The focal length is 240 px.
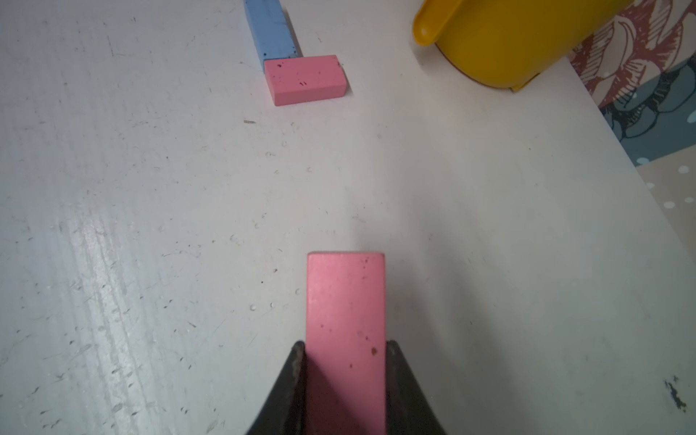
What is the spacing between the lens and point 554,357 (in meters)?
0.200

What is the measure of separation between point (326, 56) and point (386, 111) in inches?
2.60

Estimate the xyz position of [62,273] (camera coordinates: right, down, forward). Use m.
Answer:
(-0.156, 0.030, 0.134)

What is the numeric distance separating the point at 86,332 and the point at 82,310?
1.1 cm

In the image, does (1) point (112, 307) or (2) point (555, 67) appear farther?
(2) point (555, 67)

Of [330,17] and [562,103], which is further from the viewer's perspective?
[562,103]

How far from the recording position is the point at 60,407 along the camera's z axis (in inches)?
4.74

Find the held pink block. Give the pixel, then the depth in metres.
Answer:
(345, 297), 0.089 metres

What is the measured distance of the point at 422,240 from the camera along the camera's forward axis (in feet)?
0.647

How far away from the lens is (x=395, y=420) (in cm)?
7.5

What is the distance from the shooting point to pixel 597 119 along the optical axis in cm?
30.6

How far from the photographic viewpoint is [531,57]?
0.738 feet

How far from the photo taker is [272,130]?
18.8 cm

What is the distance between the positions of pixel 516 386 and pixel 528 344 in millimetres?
32

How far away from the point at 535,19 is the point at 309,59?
0.184m

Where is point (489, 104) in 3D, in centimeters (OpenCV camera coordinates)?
(15.4, -11.1, 26.1)

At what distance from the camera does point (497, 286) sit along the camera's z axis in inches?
8.04
